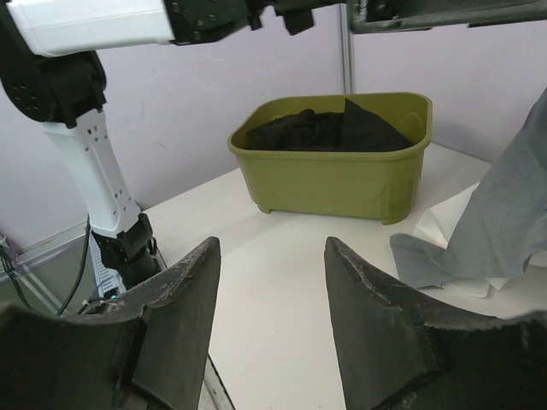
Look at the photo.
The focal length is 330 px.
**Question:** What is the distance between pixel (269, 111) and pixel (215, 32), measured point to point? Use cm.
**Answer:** I get 55.1 cm.

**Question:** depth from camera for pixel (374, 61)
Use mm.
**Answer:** The camera is 938 mm from pixel (374, 61).

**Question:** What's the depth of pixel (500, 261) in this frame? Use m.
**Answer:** I'd say 0.404 m.

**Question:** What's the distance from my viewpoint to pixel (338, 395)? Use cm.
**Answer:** That's 41.2 cm.

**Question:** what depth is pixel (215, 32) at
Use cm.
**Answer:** Estimated at 26.4 cm.

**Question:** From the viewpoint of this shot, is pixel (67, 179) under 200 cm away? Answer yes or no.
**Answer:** Yes.

